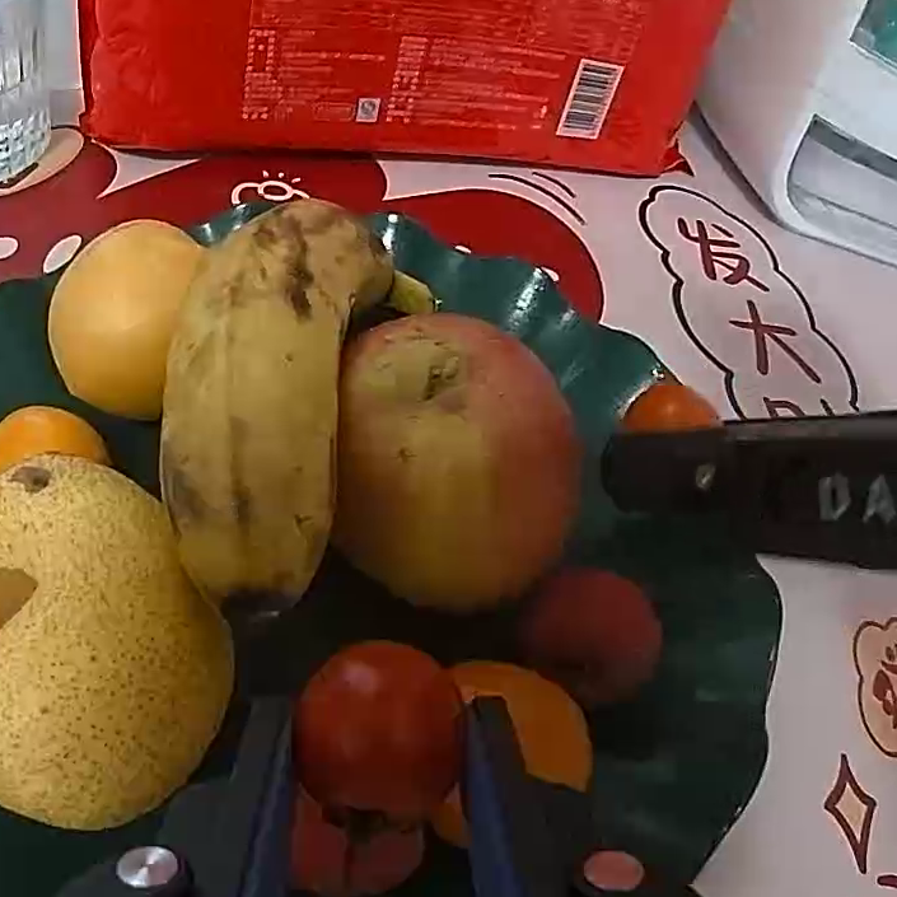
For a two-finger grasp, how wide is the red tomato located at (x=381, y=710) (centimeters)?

approx. 2.5 cm

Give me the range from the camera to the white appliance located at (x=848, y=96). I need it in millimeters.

approx. 269 mm

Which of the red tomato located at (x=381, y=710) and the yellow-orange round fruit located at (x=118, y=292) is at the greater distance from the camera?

the yellow-orange round fruit

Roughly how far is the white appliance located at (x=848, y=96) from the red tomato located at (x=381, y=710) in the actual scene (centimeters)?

approx. 35.2 cm

